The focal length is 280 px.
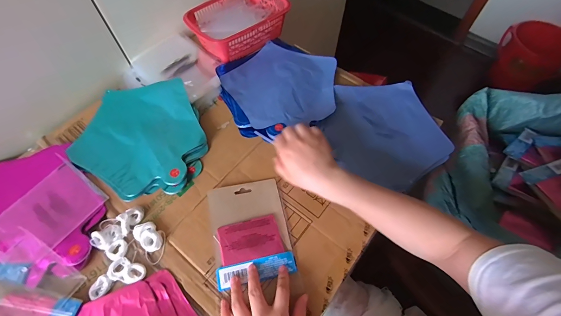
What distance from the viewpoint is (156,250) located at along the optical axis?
1.373 ft

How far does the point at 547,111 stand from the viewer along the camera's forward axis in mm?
641

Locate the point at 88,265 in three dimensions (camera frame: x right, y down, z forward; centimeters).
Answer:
(-28.9, 16.2, 41.9)

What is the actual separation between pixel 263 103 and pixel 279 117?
5.1cm

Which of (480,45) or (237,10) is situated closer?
(237,10)

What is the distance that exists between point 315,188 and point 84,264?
364 mm

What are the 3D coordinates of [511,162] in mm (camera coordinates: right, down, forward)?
(529, 9, 639)

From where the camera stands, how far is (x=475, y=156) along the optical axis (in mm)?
555

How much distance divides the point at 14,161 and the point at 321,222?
22.12 inches

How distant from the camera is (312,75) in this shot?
59.2 centimetres

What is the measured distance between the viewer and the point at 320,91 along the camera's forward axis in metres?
0.566

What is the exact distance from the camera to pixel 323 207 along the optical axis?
0.458 meters

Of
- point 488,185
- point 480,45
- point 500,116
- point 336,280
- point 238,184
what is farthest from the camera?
point 480,45

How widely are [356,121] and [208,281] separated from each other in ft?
1.219

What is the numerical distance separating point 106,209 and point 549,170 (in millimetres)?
866

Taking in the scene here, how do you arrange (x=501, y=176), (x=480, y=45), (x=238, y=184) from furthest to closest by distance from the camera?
(x=480, y=45)
(x=501, y=176)
(x=238, y=184)

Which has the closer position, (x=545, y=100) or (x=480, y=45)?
(x=545, y=100)

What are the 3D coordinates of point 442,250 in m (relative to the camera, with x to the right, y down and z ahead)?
(0.209, 0.119, 0.359)

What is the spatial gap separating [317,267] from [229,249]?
0.135 m

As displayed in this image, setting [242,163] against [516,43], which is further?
[516,43]

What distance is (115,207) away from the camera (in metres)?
0.461

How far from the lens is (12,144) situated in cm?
51.4

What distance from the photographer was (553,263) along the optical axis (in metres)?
0.282
